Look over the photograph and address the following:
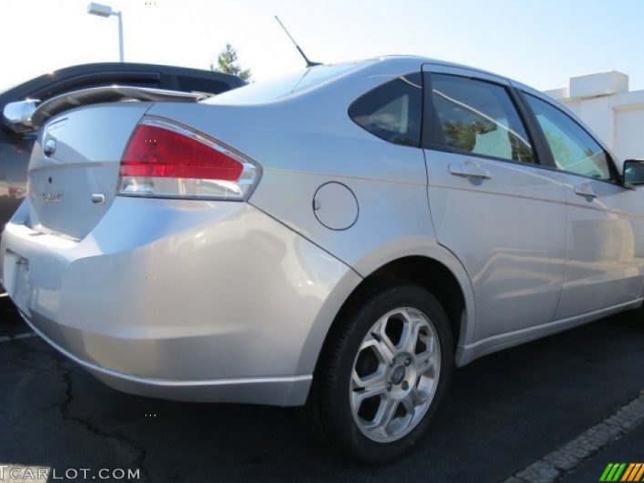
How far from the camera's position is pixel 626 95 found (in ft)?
28.6

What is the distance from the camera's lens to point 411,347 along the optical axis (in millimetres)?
2467

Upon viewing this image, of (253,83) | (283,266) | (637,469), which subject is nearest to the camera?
(283,266)

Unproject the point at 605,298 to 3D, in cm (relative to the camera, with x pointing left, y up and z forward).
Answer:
(-185, -37, 378)

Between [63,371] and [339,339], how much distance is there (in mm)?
2077

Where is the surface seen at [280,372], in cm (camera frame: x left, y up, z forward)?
(15, -46, 206)

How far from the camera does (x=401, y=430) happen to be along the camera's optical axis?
2.49 metres

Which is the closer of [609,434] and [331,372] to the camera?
[331,372]

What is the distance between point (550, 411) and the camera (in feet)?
9.94

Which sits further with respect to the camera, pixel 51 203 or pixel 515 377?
pixel 515 377

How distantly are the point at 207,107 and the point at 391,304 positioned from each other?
3.39 feet

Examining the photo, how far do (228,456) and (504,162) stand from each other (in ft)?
6.33

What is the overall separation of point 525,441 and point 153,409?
71.4 inches

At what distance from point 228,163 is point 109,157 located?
1.60ft

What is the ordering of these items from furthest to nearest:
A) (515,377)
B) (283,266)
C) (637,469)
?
(515,377)
(637,469)
(283,266)

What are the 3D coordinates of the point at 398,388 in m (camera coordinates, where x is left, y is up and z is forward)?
(-0.33, -0.62, 2.48)

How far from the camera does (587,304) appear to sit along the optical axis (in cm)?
359

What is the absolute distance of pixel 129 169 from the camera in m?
2.01

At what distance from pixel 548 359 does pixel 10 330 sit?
3865 mm

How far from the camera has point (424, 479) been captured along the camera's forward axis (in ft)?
7.72

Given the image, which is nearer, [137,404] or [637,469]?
[637,469]

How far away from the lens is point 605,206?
3666 mm

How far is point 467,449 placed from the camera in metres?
2.60
